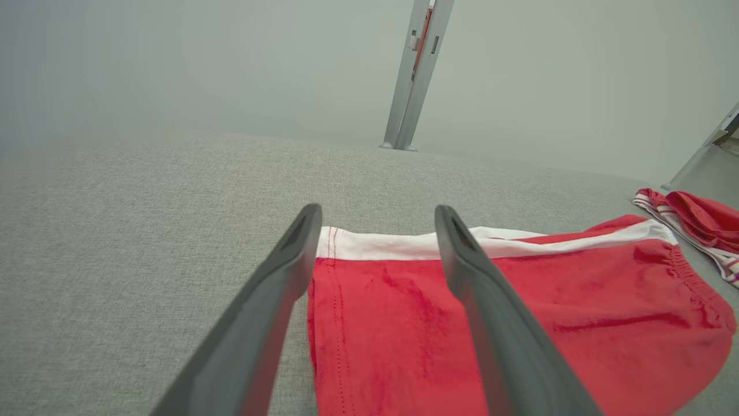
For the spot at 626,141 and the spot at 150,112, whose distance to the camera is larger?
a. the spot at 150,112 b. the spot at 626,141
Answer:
b
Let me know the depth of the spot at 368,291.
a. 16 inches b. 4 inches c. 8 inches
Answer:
c
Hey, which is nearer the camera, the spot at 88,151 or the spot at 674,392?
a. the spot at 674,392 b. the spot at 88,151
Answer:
a
